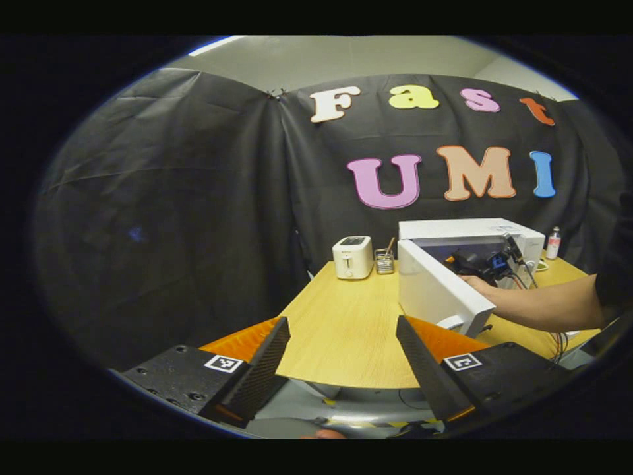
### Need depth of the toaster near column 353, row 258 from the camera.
29.8 in

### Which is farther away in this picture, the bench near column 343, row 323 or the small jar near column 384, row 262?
the small jar

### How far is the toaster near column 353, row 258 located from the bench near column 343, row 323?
11.7 in

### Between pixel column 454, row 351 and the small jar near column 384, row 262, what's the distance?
29.7 in

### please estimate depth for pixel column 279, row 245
39.0 in

